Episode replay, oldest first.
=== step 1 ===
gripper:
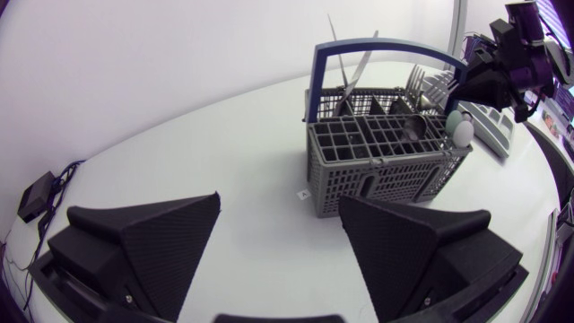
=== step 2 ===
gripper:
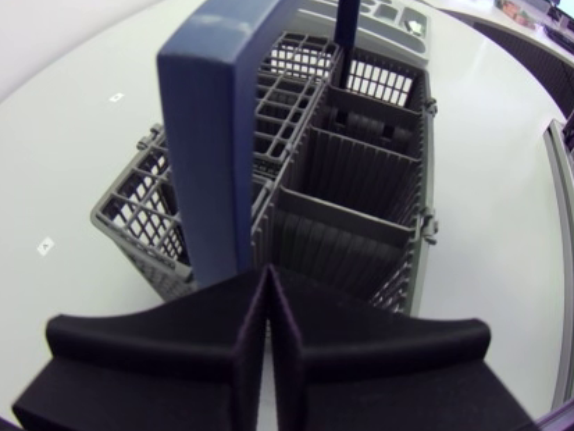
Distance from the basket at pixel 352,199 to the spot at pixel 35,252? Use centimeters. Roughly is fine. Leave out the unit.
29
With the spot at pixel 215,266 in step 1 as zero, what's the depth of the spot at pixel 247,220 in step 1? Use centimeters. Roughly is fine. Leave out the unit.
5
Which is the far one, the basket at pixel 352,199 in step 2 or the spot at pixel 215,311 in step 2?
basket at pixel 352,199 in step 2
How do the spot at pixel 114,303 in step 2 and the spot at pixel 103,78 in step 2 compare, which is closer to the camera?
spot at pixel 114,303 in step 2
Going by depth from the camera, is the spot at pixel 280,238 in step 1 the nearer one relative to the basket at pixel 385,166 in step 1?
no
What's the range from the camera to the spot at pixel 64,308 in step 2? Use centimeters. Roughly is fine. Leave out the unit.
21
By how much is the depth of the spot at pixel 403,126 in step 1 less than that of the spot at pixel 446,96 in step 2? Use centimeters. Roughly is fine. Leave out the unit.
19
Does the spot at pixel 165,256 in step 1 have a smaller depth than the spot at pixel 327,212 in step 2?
yes
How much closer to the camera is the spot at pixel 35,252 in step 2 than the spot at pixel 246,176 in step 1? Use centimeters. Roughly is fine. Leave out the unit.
11
